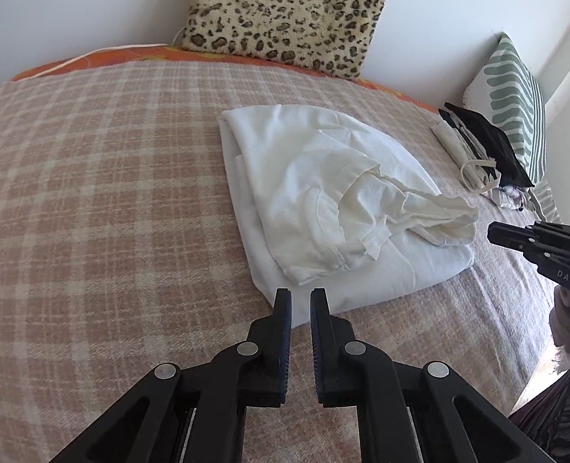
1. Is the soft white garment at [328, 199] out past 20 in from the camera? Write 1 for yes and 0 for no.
0
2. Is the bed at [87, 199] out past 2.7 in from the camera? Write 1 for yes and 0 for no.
1
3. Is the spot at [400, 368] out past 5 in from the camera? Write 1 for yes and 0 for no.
0
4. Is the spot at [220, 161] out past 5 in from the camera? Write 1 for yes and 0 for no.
1
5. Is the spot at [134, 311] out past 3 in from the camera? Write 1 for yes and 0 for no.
1
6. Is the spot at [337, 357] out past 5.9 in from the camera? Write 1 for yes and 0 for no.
0
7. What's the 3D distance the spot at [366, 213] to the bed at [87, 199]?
A string stretched from the spot at [366, 213] to the bed at [87, 199] would measure 7.9 in.
